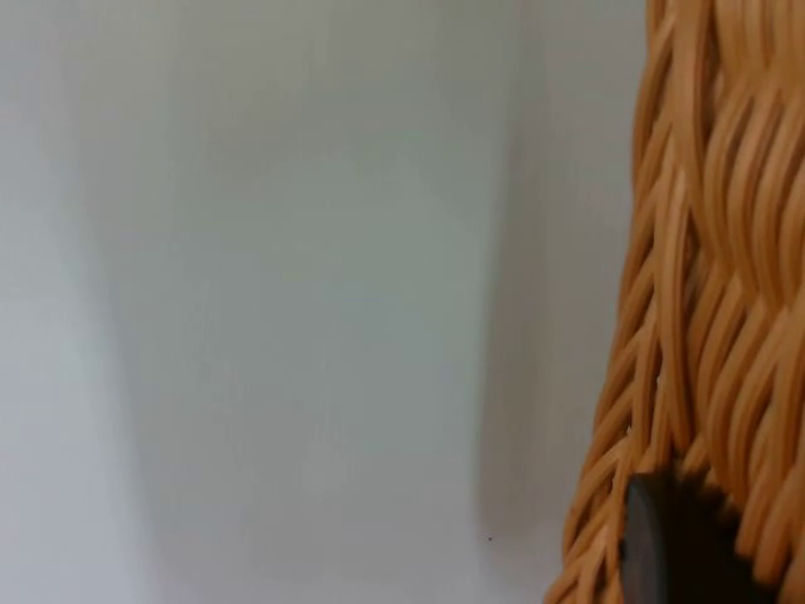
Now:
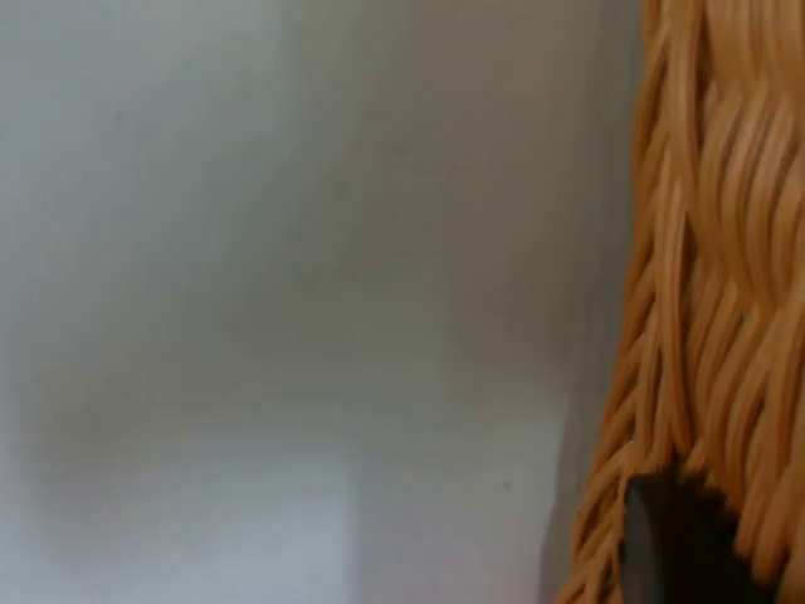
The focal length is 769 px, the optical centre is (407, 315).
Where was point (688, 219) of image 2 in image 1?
moved
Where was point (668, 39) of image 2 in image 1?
moved
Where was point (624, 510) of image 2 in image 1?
on the gripper
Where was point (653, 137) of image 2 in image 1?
moved
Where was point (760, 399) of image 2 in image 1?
moved
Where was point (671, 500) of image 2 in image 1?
on the gripper
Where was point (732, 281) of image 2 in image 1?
moved
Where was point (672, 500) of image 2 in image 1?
on the gripper
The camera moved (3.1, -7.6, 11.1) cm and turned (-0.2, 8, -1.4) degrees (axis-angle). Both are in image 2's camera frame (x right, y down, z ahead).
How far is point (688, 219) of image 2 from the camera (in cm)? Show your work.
Same point in image 1: it moved, so can't triangulate
Estimated depth ≈ 11.0 cm
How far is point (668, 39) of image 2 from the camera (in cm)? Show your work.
Same point in image 1: it moved, so can't triangulate
Estimated depth ≈ 11.1 cm
